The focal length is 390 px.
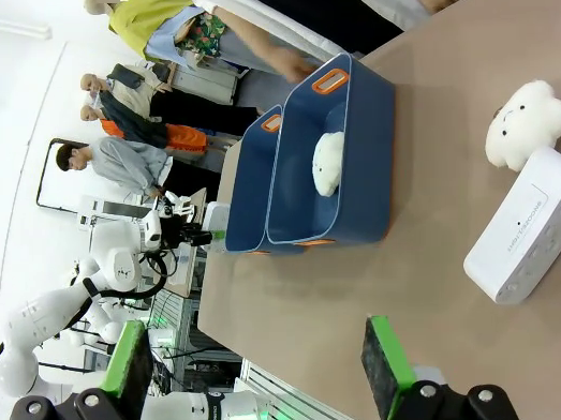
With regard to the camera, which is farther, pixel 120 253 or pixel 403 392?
pixel 120 253

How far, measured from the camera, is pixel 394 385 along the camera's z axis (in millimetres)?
99

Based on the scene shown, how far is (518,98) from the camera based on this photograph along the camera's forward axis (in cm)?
33.0

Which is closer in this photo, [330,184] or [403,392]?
[403,392]

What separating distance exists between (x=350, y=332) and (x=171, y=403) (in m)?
0.606

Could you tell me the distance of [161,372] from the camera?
2.024 metres

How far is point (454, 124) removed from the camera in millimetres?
470

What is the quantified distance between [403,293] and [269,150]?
0.470m

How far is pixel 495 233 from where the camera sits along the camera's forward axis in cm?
30.1

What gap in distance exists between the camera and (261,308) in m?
0.891

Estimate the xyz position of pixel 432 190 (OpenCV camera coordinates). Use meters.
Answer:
(0.200, -0.027, 0.485)

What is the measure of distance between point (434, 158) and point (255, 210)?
0.430 metres

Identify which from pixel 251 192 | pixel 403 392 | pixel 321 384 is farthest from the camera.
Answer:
pixel 251 192

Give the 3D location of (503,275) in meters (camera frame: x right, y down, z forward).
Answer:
(0.183, 0.053, 0.280)

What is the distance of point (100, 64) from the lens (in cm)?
361.6

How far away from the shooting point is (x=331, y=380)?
0.577 m

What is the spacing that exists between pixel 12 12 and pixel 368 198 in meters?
4.328

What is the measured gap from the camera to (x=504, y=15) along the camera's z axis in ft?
1.339

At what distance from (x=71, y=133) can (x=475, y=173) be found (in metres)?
3.840

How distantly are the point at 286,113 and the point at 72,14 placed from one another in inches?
145.28

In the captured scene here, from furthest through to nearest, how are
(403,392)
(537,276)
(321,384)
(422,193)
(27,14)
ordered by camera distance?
1. (27,14)
2. (321,384)
3. (422,193)
4. (537,276)
5. (403,392)

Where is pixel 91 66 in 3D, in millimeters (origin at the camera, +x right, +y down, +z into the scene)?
(-1985, -1513, 3571)
